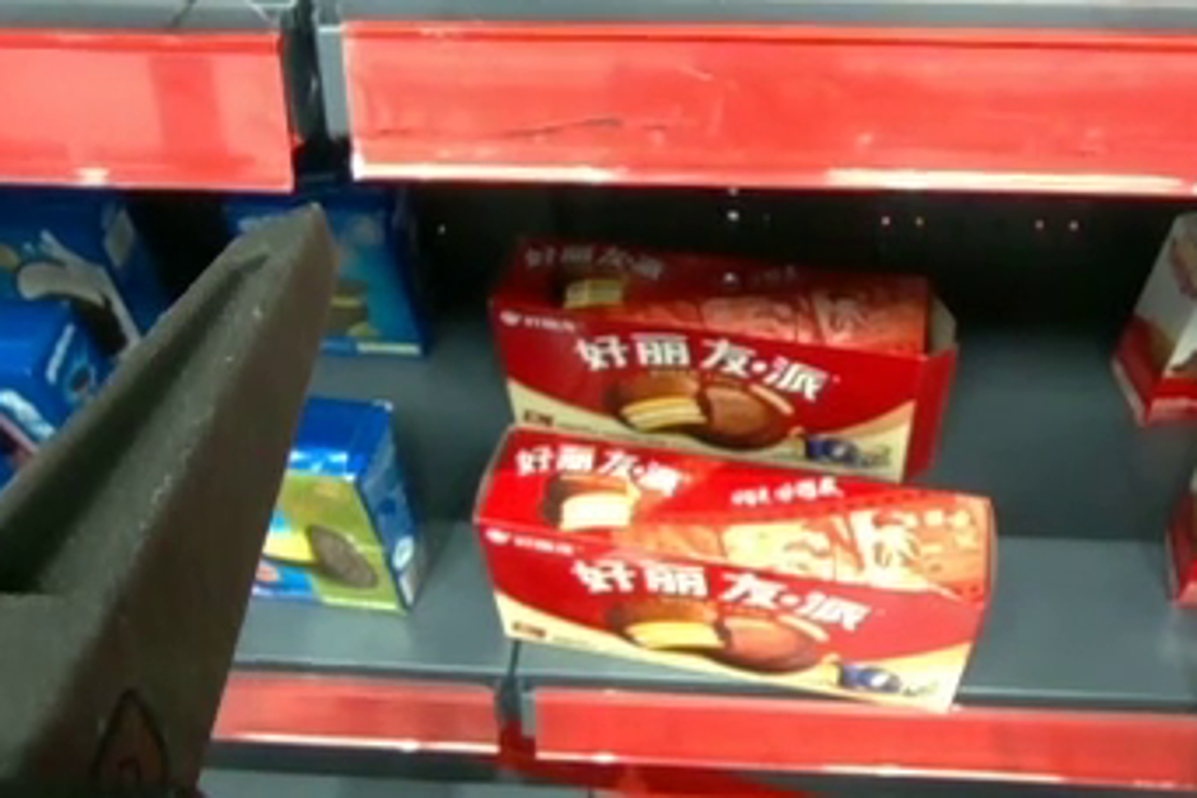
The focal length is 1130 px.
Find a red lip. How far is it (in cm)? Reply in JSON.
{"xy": [1055, 113], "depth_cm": 28.4}
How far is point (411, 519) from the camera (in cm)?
56.8
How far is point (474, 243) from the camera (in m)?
0.714
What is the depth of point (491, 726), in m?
0.564
